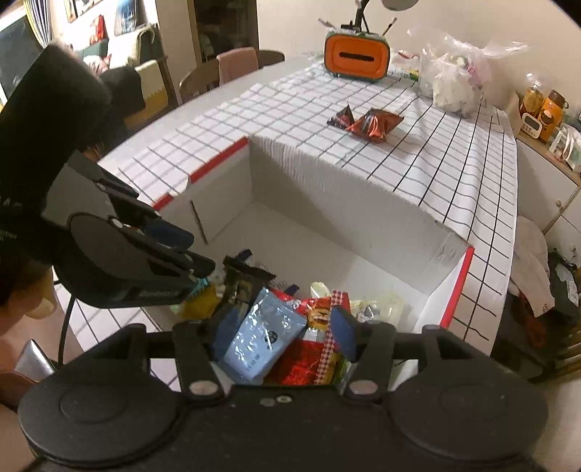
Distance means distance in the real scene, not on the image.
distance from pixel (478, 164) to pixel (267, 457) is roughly 61.3 cm
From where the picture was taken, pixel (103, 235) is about 10.4 cm away.
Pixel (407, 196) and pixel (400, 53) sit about 79.9 cm from each other.
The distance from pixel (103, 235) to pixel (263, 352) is 15.0 cm.
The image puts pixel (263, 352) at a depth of 20.4 cm.
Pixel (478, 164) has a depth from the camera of 44.2 cm.
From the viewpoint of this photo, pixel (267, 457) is 3.8 cm away.
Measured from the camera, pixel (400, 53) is 76.3 cm away.
